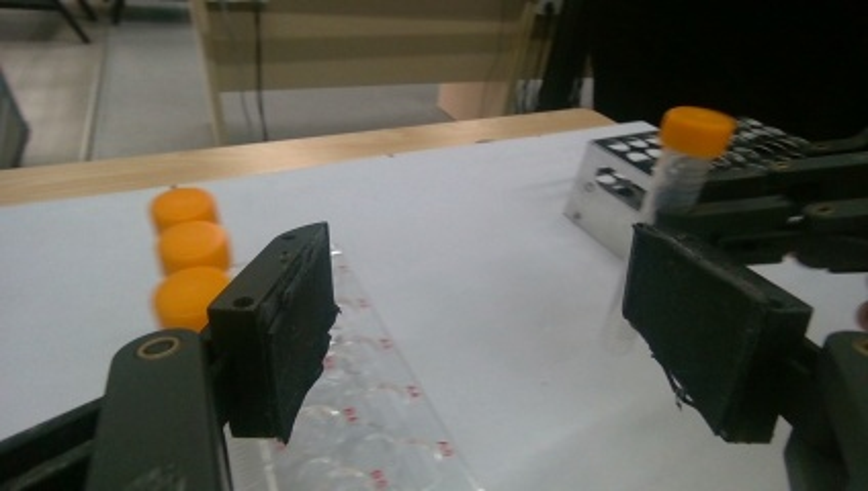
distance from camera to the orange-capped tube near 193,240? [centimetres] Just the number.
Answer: 13.6
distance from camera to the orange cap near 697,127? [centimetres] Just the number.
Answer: 14.7
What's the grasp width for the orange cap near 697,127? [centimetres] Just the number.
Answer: 2.2
